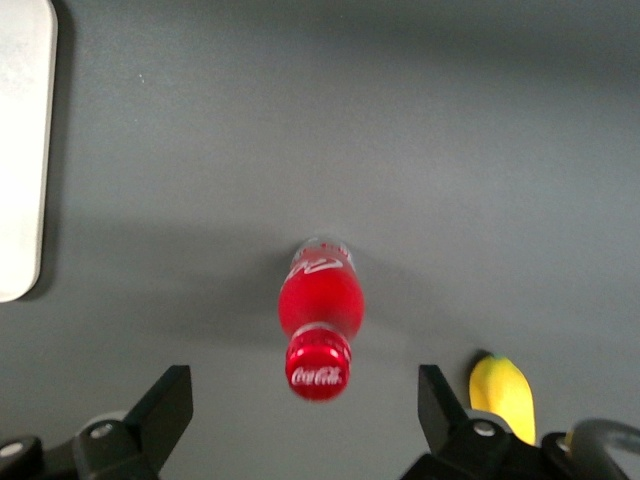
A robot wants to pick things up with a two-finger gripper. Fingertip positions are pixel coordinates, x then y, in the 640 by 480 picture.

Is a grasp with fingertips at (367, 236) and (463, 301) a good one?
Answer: No

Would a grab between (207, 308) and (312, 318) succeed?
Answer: No

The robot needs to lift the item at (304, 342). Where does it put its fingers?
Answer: [[266, 337], [370, 340]]

